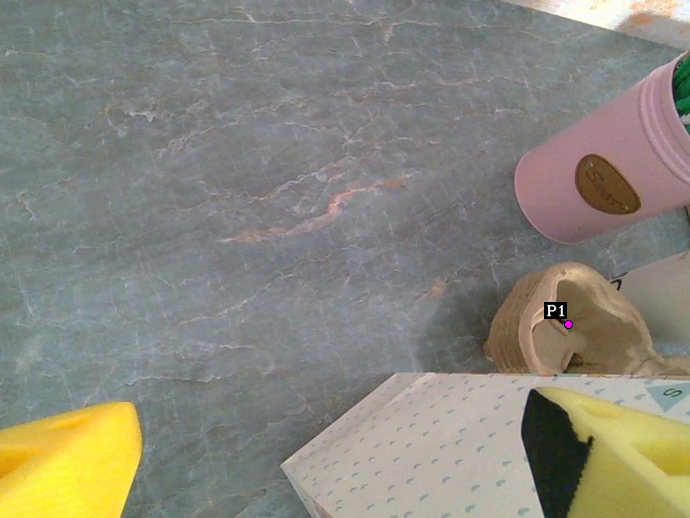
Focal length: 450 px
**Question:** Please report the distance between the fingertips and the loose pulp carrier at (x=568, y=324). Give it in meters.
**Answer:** approx 0.337 m

